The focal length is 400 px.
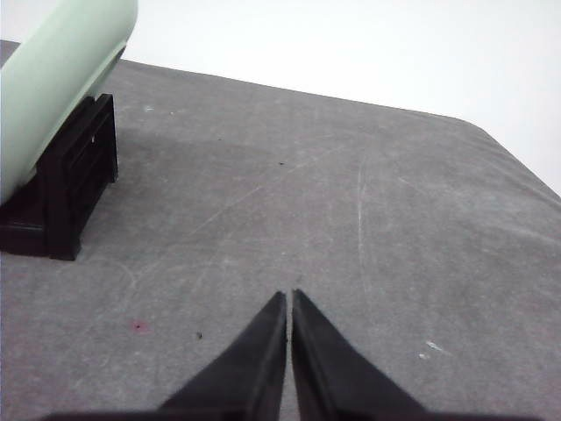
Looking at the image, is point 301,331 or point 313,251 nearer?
point 301,331

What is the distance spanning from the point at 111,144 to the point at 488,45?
619 millimetres

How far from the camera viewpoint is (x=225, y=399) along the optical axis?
59 millimetres

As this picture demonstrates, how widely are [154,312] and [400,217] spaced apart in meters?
0.258

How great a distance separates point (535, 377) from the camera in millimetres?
265

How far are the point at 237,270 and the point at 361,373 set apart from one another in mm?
234

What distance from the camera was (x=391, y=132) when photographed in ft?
2.029

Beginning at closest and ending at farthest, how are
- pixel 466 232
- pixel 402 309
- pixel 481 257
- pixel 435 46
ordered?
pixel 402 309
pixel 481 257
pixel 466 232
pixel 435 46

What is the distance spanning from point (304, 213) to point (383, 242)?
0.254 feet

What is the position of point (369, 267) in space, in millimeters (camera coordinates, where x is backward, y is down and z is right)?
(-328, 48, 67)

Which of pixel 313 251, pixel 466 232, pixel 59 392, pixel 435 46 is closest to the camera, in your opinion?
pixel 59 392

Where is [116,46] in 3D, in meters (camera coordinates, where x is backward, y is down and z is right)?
(-0.246, -0.101, -0.106)

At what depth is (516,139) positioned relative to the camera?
0.743 meters

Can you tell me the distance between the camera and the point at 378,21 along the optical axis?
0.641 meters

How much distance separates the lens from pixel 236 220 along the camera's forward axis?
1.141 feet

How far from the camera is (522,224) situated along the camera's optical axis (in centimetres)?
44.4

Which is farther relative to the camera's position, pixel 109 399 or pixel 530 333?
pixel 530 333

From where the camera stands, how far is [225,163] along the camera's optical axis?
0.430 m

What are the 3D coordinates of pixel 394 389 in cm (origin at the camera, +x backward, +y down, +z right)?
(-6.3, 2.9, 1.7)

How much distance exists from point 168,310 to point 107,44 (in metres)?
0.164

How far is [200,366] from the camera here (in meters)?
0.224

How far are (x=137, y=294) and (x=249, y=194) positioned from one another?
158 millimetres

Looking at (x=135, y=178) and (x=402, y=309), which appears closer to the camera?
(x=402, y=309)
